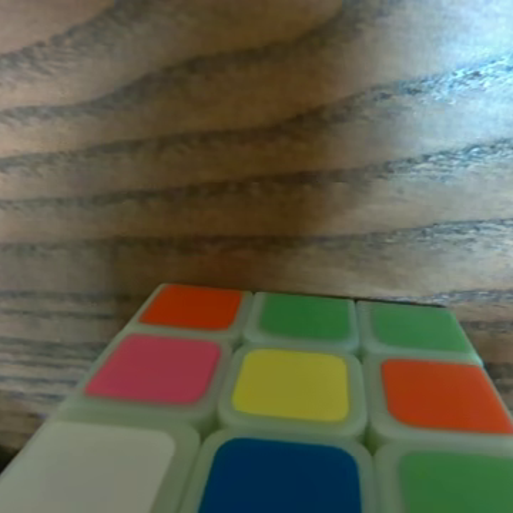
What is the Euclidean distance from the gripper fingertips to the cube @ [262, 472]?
About 46 millimetres straight-line.

